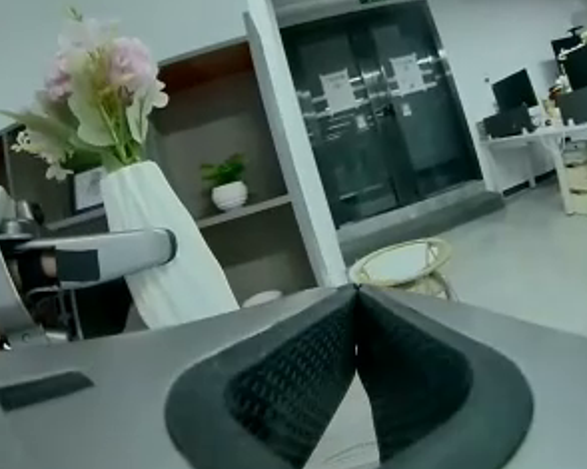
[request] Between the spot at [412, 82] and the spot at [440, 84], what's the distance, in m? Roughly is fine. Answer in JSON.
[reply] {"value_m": 0.35}
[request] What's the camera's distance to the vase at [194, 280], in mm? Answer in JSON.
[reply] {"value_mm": 218}
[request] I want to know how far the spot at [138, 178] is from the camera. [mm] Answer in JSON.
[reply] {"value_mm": 213}
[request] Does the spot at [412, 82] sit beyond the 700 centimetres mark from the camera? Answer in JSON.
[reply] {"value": false}
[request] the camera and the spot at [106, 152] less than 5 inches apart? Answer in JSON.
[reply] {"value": false}
